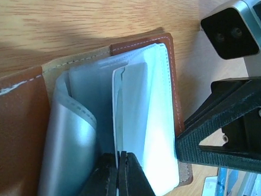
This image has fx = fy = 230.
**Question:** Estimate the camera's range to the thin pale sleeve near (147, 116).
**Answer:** 13.3 cm.

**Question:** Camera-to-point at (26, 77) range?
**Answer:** 7.6 cm.

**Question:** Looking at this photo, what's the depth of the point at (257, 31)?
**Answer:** 16.7 cm.

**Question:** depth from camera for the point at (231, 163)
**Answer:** 16.0 cm.

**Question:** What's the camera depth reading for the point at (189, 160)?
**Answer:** 15.6 cm.

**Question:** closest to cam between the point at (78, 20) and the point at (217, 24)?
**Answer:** The point at (78, 20).

